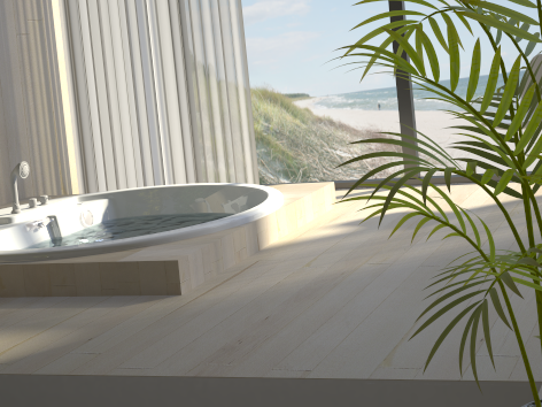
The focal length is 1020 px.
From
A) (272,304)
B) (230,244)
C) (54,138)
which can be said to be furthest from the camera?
(54,138)

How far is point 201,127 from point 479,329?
323 cm

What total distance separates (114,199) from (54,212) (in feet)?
1.23

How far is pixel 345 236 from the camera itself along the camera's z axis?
4404mm

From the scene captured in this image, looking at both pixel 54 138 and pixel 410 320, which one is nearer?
pixel 410 320

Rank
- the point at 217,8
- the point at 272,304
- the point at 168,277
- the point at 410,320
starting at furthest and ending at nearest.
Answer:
1. the point at 217,8
2. the point at 168,277
3. the point at 272,304
4. the point at 410,320

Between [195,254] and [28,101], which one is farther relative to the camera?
[28,101]

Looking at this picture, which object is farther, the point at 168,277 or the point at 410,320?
the point at 168,277

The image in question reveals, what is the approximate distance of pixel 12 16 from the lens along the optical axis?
18.9 ft

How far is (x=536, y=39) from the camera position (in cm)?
151

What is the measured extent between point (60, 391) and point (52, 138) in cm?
334

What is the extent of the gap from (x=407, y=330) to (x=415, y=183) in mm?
2666

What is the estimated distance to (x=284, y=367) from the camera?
2.77m

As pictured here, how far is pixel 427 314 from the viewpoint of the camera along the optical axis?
3.09m

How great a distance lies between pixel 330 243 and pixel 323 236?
0.17 metres

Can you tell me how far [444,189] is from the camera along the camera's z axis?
210 inches

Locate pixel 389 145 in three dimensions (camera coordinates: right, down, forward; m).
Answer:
(1.84, -0.89, 15.68)

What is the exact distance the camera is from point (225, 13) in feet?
18.7

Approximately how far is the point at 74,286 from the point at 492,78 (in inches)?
105

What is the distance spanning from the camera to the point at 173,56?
5852 mm

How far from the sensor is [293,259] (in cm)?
407

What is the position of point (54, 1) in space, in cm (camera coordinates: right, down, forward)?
(-129, -120, 612)

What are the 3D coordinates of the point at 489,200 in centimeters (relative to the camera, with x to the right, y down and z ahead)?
(105, -1, 485)
